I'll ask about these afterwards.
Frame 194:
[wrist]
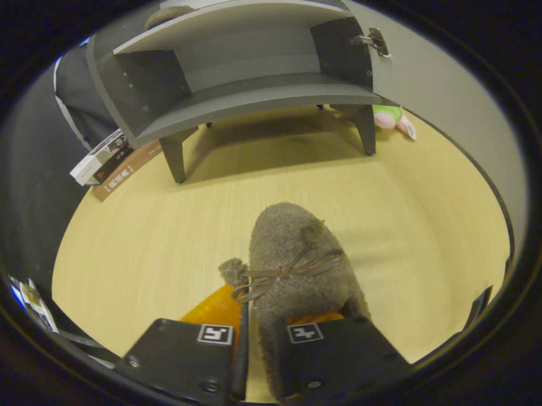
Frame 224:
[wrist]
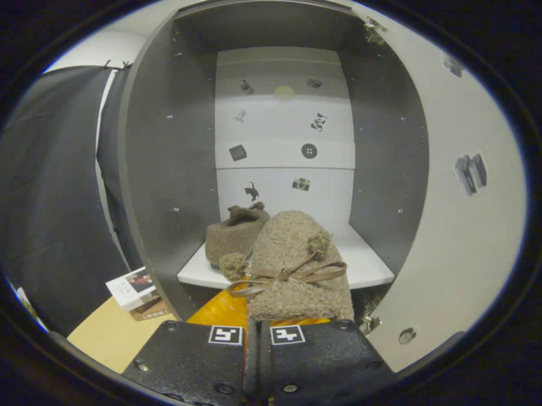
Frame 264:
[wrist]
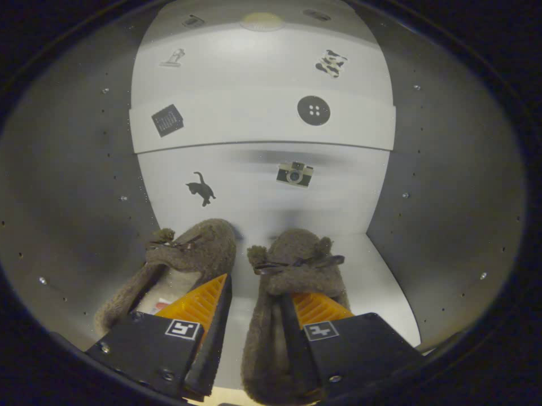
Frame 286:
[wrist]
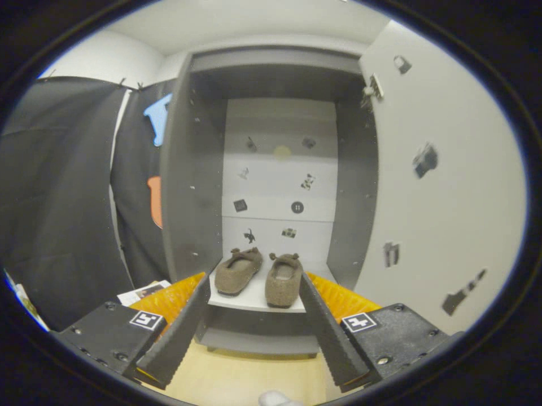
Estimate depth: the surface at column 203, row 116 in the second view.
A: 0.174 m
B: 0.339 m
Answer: B: 0.339 m
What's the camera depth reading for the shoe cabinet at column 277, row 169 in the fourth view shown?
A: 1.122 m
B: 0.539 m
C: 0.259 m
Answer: B: 0.539 m
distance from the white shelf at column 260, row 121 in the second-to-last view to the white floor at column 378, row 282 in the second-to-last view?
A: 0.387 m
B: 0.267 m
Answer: B: 0.267 m
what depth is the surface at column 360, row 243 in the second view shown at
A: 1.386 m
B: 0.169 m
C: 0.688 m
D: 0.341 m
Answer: D: 0.341 m
